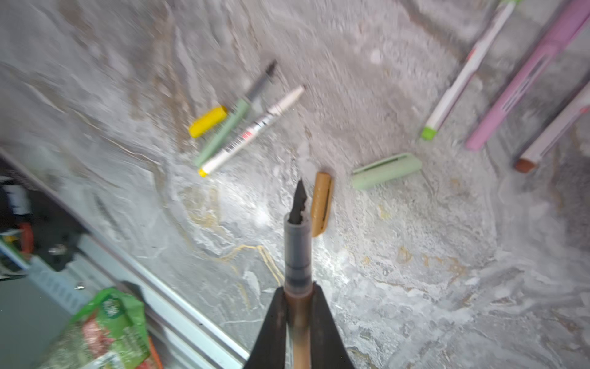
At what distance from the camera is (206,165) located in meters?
0.205

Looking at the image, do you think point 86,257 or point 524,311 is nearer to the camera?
point 524,311

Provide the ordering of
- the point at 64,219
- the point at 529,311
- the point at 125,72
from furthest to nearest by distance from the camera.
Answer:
the point at 64,219, the point at 125,72, the point at 529,311

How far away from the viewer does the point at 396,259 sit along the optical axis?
0.193 m

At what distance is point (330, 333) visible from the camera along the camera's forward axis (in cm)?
6.7

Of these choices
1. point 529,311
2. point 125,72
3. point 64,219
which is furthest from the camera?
point 64,219

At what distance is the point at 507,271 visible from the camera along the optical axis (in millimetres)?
178

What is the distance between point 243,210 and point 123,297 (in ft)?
0.614

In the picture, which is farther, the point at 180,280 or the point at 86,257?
the point at 86,257

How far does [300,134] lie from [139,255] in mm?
234

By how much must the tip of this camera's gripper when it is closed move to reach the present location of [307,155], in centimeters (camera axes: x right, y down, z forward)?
(1.1, -7.2, 10.2)

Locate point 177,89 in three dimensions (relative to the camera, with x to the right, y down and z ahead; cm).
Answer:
(-12.2, -8.7, 21.2)

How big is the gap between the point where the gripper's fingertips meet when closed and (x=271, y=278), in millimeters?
136

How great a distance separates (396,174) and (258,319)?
203mm

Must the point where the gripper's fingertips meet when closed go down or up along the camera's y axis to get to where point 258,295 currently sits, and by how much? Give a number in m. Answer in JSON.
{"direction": "down", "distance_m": 0.067}

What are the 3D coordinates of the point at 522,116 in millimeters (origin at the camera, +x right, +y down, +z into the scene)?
(176, -46, 161)

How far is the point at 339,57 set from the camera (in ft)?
0.590

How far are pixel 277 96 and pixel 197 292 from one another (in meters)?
0.222

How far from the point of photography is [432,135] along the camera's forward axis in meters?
0.167

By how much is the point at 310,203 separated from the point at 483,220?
0.484 feet

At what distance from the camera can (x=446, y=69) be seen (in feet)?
0.546

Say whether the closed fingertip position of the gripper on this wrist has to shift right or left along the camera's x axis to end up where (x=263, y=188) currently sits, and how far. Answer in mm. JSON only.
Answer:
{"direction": "left", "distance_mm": 33}

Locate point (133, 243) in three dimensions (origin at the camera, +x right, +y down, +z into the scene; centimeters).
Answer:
(-19.5, 7.1, 24.7)

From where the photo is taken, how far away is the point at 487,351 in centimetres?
18.9

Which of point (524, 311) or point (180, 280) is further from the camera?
point (180, 280)

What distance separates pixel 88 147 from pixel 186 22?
0.178 metres

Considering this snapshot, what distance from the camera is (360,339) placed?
0.210 meters
